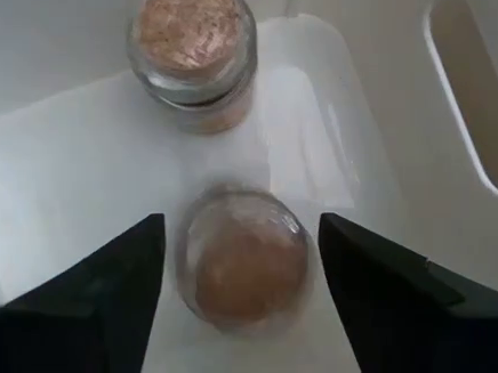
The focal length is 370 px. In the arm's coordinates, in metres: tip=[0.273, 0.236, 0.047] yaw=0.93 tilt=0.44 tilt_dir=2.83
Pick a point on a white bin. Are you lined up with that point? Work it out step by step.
White bin: at (471, 144)
Going straight down, the gripper lands at: (245, 229)
Gap right in the image ≈ 0.068 m
Gap up in the image ≈ 0.026 m
Image right, in the arm's axes = (cos(yaw), sin(yaw)) = (cos(0.93), sin(0.93)) = (0.598, 0.802)
Image up, in the arm's axes = (-sin(yaw), cos(yaw)) = (-0.802, 0.598)
Move = gap right · image right + gap up · image up = 0.068 · (0.598, 0.802) + 0.026 · (-0.802, 0.598) = (0.020, 0.070) m
New position = tip + move = (0.273, 0.236) + (0.020, 0.070) = (0.293, 0.306) m
Length of the move = √(0.020² + 0.070²) = 0.073 m
Lined up (within 0.02 m)? 0.073 ≥ 0.02, so no
